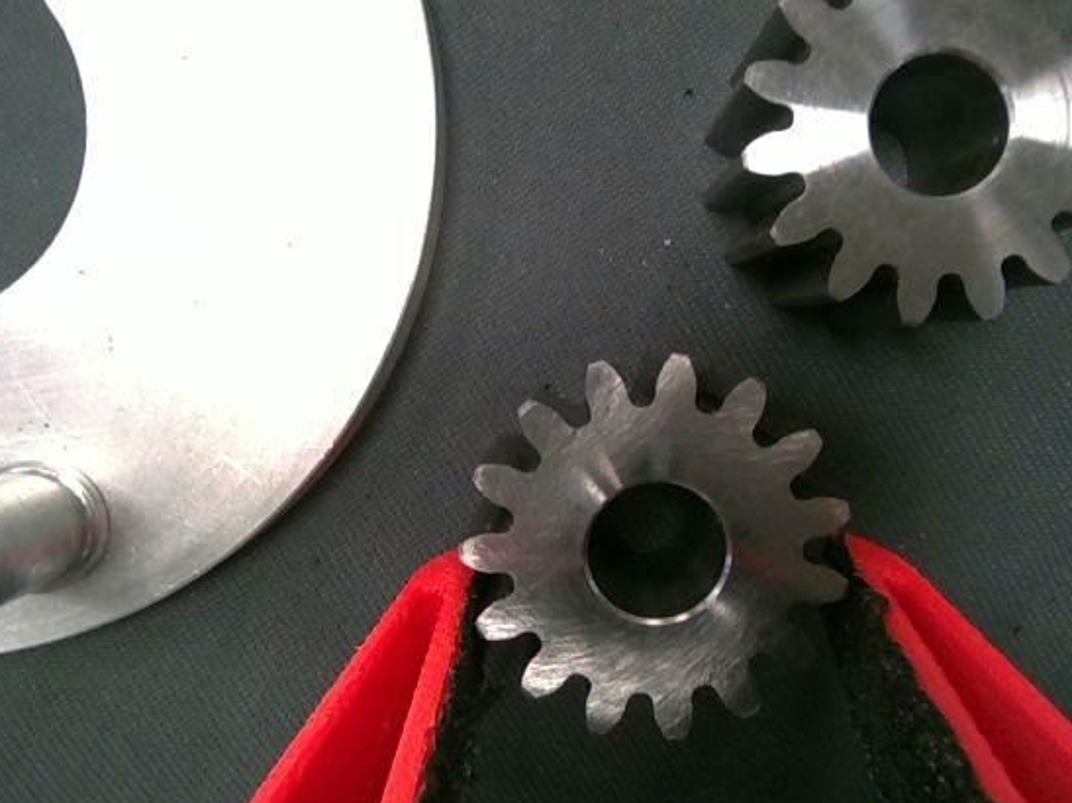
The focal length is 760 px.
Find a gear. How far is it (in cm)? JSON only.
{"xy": [633, 649], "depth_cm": 8.1}
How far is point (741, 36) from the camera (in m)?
0.10
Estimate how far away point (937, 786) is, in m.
0.07
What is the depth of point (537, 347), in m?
0.10
